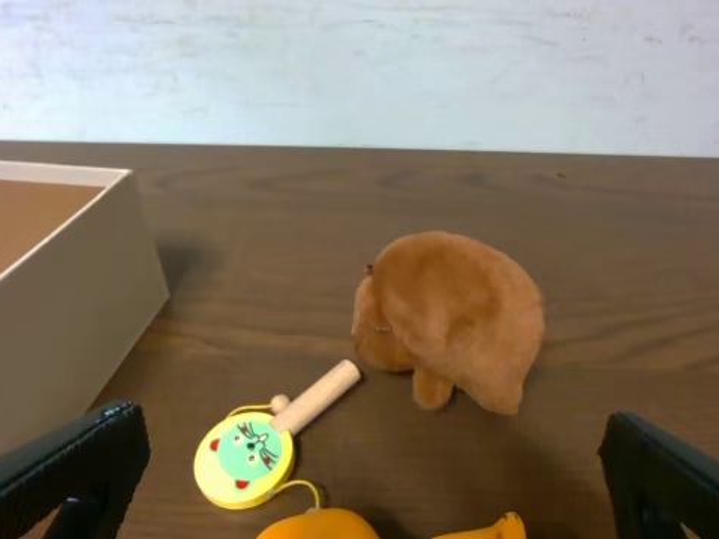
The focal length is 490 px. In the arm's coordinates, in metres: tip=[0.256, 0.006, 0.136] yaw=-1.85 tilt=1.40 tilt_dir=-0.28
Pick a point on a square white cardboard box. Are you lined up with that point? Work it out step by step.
Square white cardboard box: at (33, 291)
Where the gripper would land if lowered vertically: below the image
Error right in the image ≈ -0.165 m
Error up in the image ≈ 0.127 m
Image right, in the arm's axes = (cos(yaw), sin(yaw)) = (cos(-1.85), sin(-1.85)) = (-0.276, -0.961)
Image up, in the arm's axes = (-sin(yaw), cos(yaw)) = (0.961, -0.276)
Move = error right * image right + error up * image up = -0.165 * (-0.276, -0.961) + 0.127 * (0.961, -0.276) = (0.168, 0.124) m
New position = tip + move = (0.256, 0.006) + (0.168, 0.124) = (0.424, 0.130) m
Distance to move = sqrt(0.168^2 + 0.124^2) = 0.209 m
Lined up (within 0.02 m)? 0.209 >= 0.02, so no
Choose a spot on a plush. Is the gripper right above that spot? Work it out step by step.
Plush: at (450, 315)
Where the gripper would land if lowered vertically: below the image
Error right in the image ≈ 0.037 m
Error up in the image ≈ 0.131 m
Image right, in the arm's axes = (cos(yaw), sin(yaw)) = (cos(-1.85), sin(-1.85)) = (-0.276, -0.961)
Image up, in the arm's axes = (-sin(yaw), cos(yaw)) = (0.961, -0.276)
Move = error right * image right + error up * image up = 0.037 * (-0.276, -0.961) + 0.131 * (0.961, -0.276) = (0.116, -0.072) m
New position = tip + move = (0.256, 0.006) + (0.116, -0.072) = (0.372, -0.066) m
Distance to move = sqrt(0.116^2 + (-0.072)^2) = 0.137 m
Lined up (within 0.02 m)? 0.137 >= 0.02, so no
